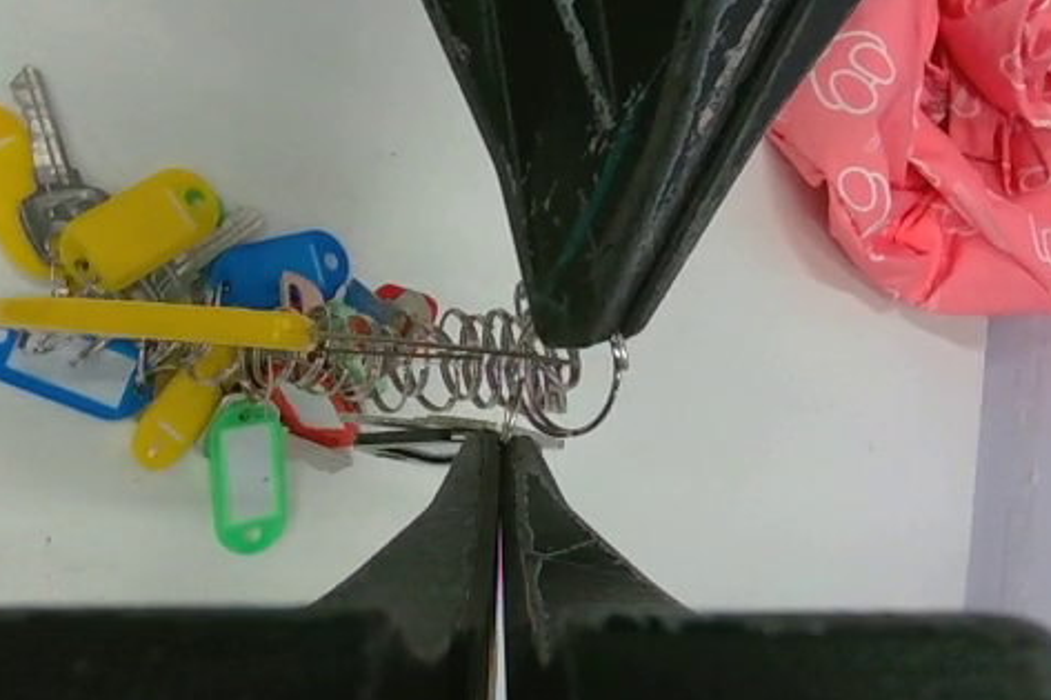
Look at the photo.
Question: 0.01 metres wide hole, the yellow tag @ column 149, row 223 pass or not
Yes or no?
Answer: No

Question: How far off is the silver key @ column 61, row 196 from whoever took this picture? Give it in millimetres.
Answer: 229

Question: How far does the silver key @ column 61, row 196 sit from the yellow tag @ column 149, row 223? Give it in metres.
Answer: 0.023

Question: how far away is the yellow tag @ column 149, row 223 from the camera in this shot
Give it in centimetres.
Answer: 23.9

